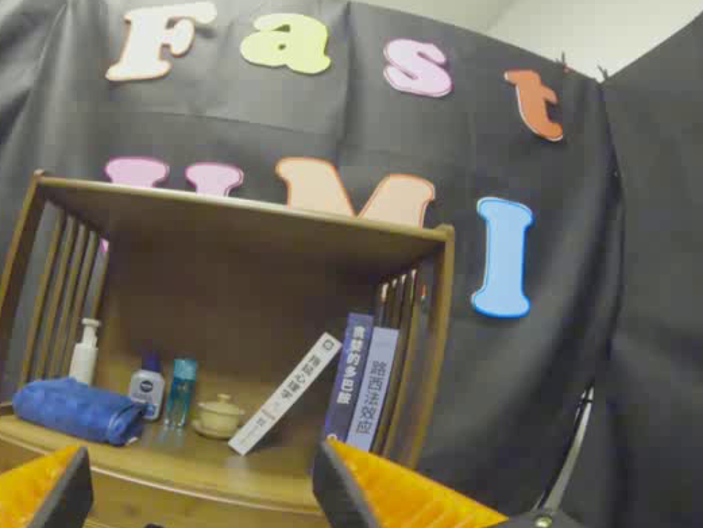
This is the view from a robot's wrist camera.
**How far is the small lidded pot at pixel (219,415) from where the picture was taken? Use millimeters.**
663 mm

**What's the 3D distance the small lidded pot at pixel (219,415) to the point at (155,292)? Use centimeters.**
30.9 cm

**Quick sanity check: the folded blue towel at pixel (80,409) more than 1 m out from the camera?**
No

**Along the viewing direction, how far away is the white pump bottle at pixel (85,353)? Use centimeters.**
64.8 cm

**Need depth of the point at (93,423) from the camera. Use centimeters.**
46.4 cm

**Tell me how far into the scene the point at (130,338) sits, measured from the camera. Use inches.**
29.9 in

